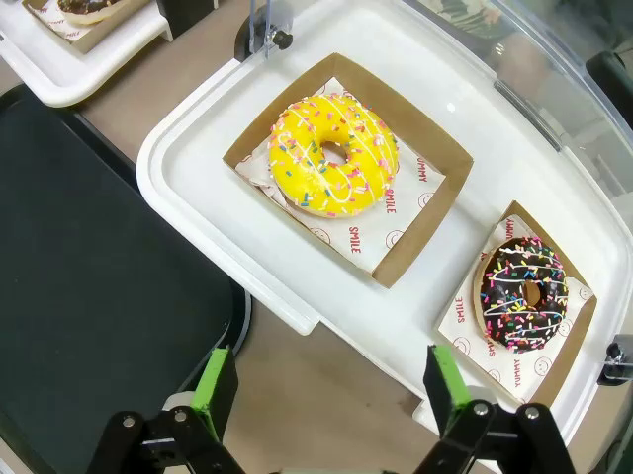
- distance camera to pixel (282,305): 21.0 cm
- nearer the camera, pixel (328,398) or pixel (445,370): pixel (445,370)
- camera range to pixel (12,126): 27.5 cm
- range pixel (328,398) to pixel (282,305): 7.7 cm
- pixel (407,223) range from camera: 24.7 cm
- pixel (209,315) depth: 24.4 cm
